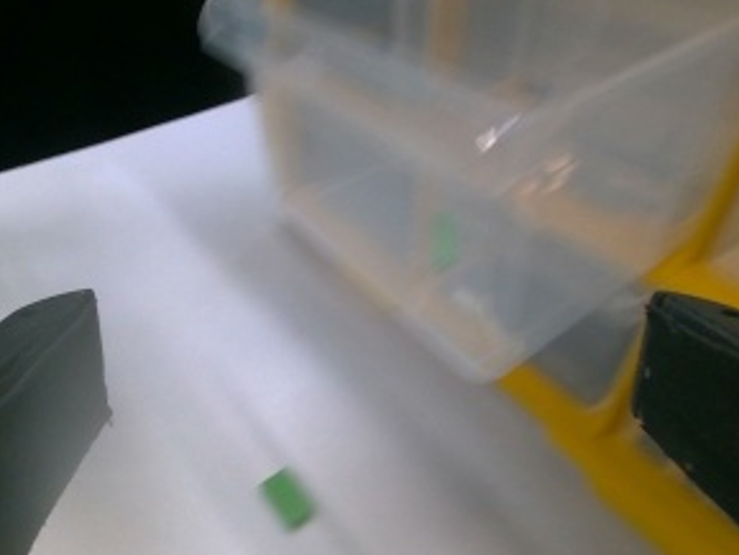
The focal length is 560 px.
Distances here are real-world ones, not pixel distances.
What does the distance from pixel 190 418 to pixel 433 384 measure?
5.02 inches

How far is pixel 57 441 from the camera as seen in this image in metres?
0.073

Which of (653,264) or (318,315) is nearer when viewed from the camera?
(653,264)

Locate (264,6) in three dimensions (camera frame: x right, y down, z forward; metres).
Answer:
(-0.028, -0.073, 0.146)

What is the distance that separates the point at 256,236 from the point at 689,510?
28.8cm

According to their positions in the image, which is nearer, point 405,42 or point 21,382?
point 21,382

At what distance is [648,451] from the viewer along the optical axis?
0.791 ft

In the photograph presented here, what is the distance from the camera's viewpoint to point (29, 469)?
6.6 centimetres

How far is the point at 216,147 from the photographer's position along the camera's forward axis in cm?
49.1

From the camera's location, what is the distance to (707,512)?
0.224 metres

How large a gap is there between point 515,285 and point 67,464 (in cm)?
10.7

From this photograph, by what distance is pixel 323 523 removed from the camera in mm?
242

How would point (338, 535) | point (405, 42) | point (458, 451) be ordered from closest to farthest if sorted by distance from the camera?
point (405, 42) → point (338, 535) → point (458, 451)

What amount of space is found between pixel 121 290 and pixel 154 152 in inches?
7.34

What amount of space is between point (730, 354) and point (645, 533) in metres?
0.202

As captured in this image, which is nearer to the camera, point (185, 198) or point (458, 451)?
point (458, 451)

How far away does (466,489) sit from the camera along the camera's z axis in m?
0.255

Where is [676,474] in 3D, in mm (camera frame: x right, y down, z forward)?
(122, 79, 234)

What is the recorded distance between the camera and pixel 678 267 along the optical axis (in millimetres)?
186

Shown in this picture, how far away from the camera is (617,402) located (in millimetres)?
239

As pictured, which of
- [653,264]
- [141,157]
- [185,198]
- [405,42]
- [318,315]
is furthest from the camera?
[141,157]

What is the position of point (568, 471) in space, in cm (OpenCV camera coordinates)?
(9.0, 8.9, 26.3)
